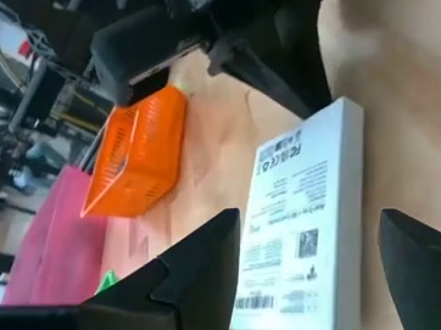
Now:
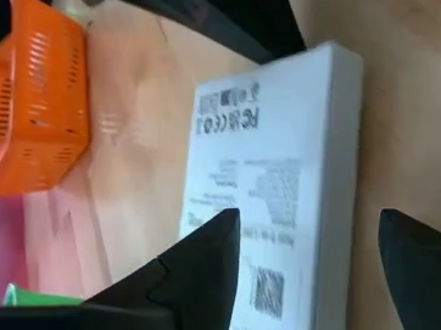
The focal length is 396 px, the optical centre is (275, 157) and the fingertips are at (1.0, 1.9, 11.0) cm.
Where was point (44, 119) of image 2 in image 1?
[147, 161]
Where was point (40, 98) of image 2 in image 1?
[149, 144]
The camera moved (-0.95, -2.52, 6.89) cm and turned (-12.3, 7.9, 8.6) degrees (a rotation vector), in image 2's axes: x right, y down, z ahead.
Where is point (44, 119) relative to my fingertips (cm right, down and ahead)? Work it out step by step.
In image 1: (147, 161)
Lens distortion: small, but the point shifts too little to triangulate reliably
Depth by eye ~ 28.5 cm
Right of the camera ~ -16.8 cm
Down from the camera ~ -2.7 cm
From the fingertips = (right, down, depth) - fingertips = (-16.8, -2.7, 28.5) - (1.0, 1.9, 11.0) = (-17.8, -4.6, 17.5) cm
Between the fingers? no
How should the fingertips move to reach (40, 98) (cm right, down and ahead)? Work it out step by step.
In image 1: (149, 144)
Lens distortion: small
Corrected for the turn = (149, 144) rotated by (12.3, -7.9, -8.6) degrees = (74, 79)
Disparity in x = 74 - 40 = 34 px
Pixels from centre = 74 - 275 = -201 px
Depth = (focal length * move right - pixels from centre * move ahead) / disparity = (396 * (-0.95) - (-201) * 6.89) / 34 = (-376.2 - (-1384.89)) / 34 = 1008.69 / 34 = 29.7 cm
Right of the camera ~ -17.8 cm
Down from the camera ~ -4.4 cm
From the fingertips = (right, down, depth) - fingertips = (-17.8, -4.4, 29.7) - (1.0, 1.9, 11.0) = (-18.8, -6.3, 18.7) cm
Between the fingers? no
